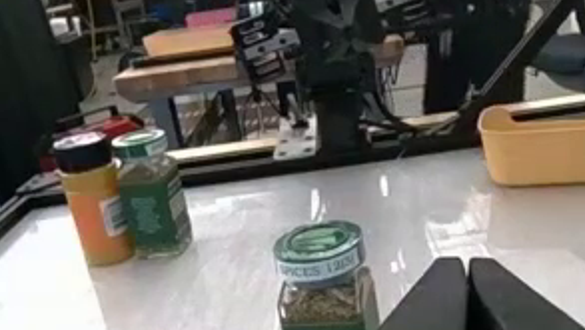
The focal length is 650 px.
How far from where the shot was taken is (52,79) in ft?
9.777

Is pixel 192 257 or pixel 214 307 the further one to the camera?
pixel 192 257

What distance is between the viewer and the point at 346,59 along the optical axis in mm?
717

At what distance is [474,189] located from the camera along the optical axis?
2.050 feet

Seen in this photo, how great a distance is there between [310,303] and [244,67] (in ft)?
1.082

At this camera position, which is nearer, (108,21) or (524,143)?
(524,143)

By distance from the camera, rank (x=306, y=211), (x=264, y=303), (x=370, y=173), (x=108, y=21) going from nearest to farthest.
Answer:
(x=264, y=303) → (x=306, y=211) → (x=370, y=173) → (x=108, y=21)

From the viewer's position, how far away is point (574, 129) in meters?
0.565

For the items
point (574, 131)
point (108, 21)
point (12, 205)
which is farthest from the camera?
point (108, 21)

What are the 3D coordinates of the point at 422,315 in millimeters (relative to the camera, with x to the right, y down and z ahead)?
(16, 19, 80)

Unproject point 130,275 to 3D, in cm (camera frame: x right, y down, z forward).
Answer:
(-13.5, 9.5, 58.7)

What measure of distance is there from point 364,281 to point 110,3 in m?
4.124

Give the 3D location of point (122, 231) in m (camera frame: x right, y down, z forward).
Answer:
(-0.148, 0.060, 0.617)

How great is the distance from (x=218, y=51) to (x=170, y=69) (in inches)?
6.46

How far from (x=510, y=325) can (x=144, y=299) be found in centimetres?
48.9

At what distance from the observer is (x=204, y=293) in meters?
0.527

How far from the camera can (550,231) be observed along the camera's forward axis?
0.509 m

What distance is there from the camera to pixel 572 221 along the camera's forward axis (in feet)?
1.696

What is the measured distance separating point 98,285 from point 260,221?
0.155 meters

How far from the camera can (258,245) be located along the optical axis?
1.955ft

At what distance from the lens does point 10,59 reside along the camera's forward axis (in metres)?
2.610

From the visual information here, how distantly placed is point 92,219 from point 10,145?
2407mm

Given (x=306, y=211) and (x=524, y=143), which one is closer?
(x=524, y=143)
